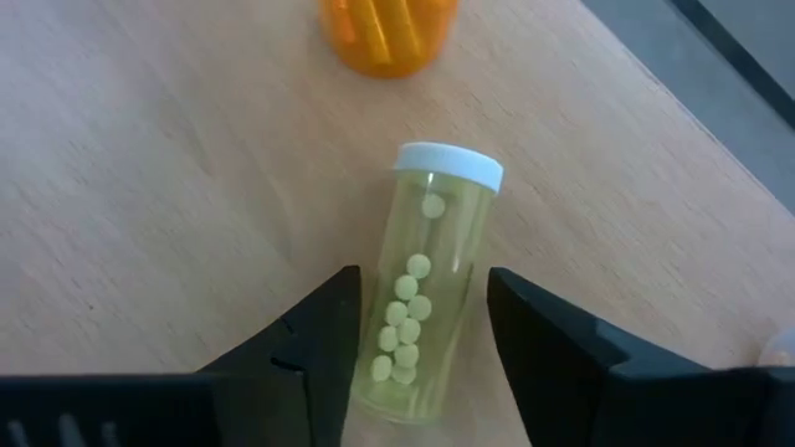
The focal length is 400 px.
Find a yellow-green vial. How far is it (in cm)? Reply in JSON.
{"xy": [422, 286], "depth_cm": 9.1}
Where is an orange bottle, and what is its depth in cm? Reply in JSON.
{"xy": [388, 30], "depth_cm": 9.1}
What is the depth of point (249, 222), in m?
0.10
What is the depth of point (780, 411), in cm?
3.6
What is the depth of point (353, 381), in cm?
9.3
